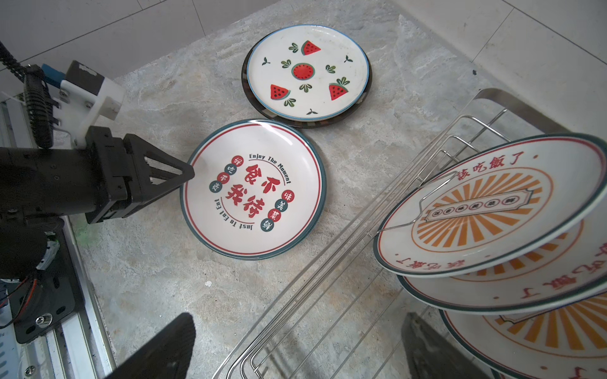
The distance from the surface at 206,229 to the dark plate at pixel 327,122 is 23 cm.
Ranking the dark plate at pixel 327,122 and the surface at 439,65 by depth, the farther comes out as the surface at 439,65.
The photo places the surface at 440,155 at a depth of 34 cm.
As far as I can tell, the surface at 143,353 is 7 cm from the camera.
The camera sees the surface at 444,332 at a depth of 25 cm.
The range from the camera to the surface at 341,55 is 39 cm.
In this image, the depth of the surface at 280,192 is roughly 31 cm.
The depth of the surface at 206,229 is 28 cm.
